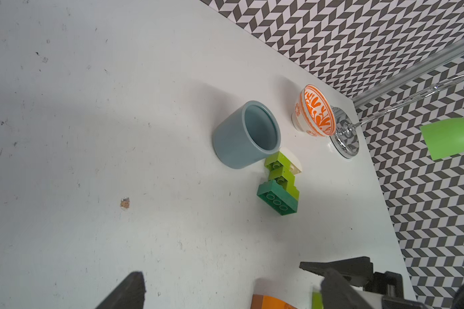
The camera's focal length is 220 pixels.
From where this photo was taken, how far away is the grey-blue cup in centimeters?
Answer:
29.4 centimetres.
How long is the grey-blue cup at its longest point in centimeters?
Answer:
10.2 centimetres.
